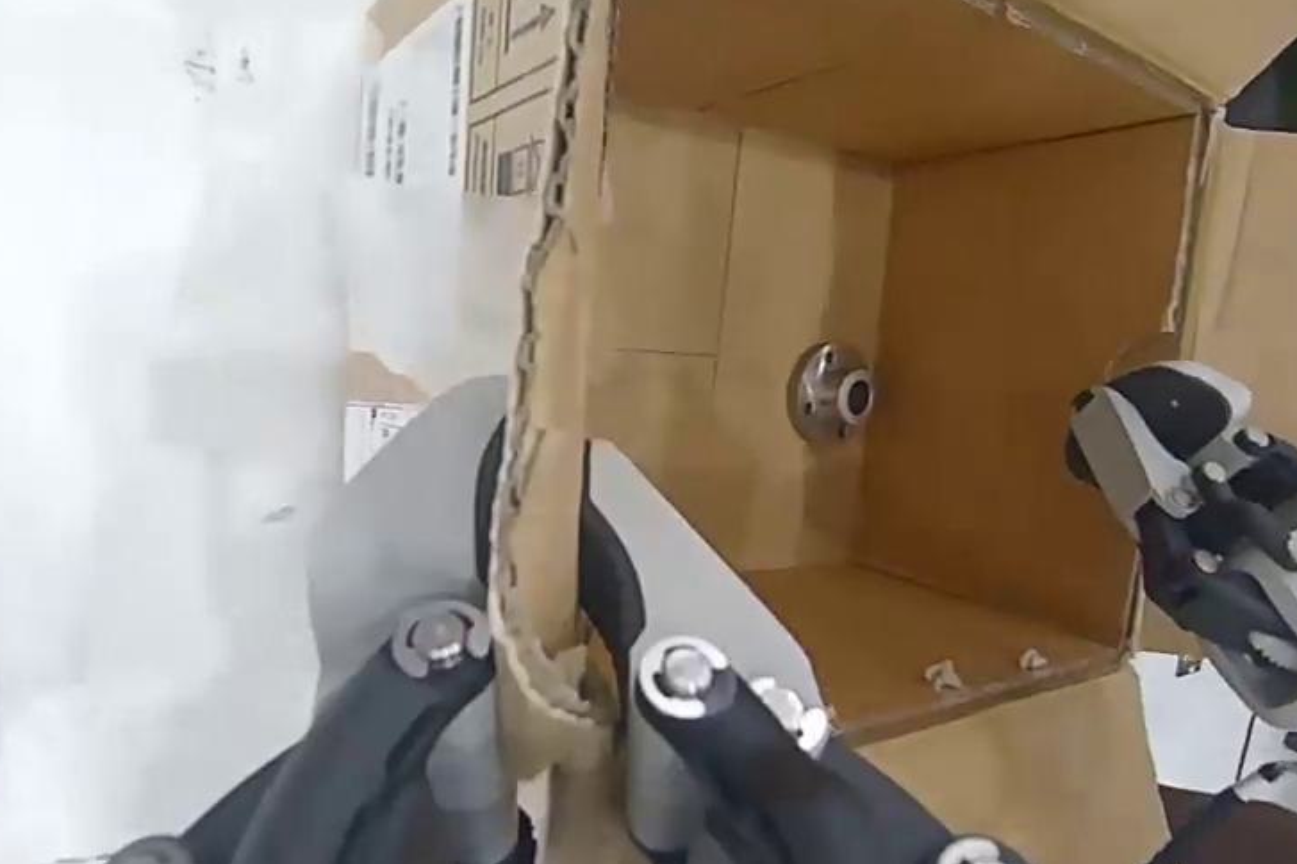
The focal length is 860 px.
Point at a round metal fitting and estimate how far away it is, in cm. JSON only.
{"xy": [828, 397], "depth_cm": 41.3}
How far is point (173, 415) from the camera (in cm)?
31.7
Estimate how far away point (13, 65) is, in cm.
27.6
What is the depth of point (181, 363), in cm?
31.6
